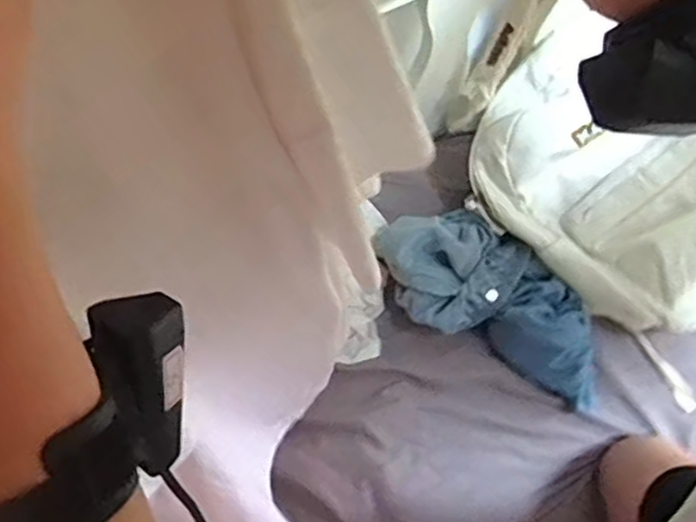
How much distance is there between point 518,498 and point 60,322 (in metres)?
0.810

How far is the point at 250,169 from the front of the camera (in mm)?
352

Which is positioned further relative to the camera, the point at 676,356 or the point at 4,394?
the point at 676,356

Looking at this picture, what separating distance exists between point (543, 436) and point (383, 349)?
0.241m

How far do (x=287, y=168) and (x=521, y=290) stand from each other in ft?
1.924

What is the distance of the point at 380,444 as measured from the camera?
0.877m

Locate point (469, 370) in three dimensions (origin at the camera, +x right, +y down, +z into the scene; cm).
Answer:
(16.3, 14.6, 90.5)

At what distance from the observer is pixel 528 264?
2.937 feet

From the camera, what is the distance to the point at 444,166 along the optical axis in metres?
1.052

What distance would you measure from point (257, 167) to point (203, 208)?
3.5 centimetres

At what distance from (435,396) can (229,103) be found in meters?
0.660

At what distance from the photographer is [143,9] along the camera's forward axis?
257 mm

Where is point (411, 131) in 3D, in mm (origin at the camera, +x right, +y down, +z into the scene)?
(36, -74, 387)

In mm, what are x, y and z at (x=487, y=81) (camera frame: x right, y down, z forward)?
(180, -231, 875)

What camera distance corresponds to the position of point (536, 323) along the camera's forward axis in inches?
33.52

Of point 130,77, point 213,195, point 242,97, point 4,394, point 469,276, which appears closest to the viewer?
point 4,394

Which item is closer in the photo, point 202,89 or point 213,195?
point 202,89

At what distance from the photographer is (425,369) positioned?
905mm

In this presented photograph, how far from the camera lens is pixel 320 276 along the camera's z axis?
0.448 meters

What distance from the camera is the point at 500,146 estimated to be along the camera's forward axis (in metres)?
0.901

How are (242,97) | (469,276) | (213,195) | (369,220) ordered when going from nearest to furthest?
(242,97)
(213,195)
(469,276)
(369,220)

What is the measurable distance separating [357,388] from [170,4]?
689mm

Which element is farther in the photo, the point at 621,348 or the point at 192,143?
the point at 621,348
